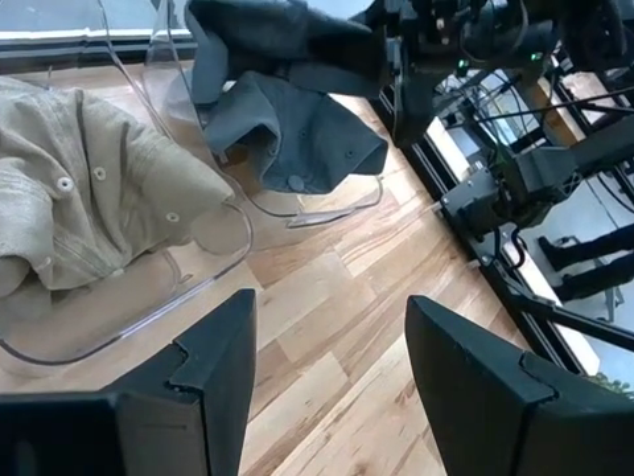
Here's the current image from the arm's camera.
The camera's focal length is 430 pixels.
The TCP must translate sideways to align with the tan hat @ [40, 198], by 16 centimetres to the left.
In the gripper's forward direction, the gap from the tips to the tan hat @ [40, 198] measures 13 centimetres.
